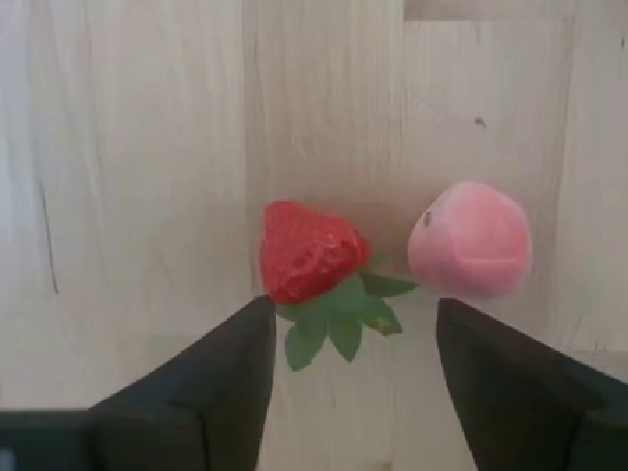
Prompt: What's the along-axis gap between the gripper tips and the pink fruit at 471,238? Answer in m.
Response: ~0.008 m

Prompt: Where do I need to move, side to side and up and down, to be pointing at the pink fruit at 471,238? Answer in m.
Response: right 0.026 m, up 0.020 m

